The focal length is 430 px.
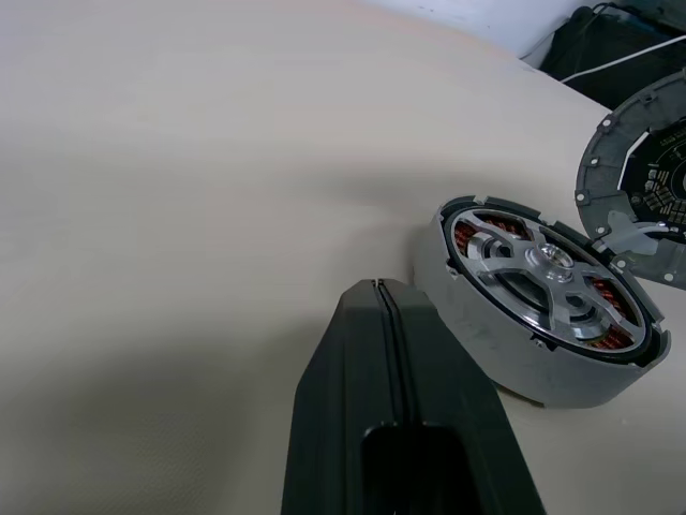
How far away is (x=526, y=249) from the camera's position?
6.26 inches

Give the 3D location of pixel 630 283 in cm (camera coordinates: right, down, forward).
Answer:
(11.4, 0.8, 16.6)

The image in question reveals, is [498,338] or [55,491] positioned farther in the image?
[498,338]

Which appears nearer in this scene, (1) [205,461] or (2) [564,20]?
(1) [205,461]

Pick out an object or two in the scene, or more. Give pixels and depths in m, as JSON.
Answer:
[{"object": "spoked rotor", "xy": [542, 281], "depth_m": 0.148}, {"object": "ribbed grey lid", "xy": [644, 181], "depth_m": 0.167}, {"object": "motor housing", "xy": [504, 353], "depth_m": 0.137}]

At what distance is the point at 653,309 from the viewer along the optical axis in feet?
0.523

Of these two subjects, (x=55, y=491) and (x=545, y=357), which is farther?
(x=545, y=357)

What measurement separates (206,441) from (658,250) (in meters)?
0.176

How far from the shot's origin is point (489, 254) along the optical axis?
158 millimetres

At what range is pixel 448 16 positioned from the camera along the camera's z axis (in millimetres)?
859

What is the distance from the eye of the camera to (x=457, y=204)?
0.582 feet

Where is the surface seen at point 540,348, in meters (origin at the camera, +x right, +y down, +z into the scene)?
(0.061, 0.026, 0.130)

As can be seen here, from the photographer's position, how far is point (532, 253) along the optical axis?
0.517ft

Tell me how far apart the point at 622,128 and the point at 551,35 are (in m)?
1.104

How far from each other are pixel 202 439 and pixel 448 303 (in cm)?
8.9

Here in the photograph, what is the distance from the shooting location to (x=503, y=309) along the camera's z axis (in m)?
0.135

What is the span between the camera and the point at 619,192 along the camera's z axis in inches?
6.84

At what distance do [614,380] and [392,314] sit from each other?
10.1 centimetres
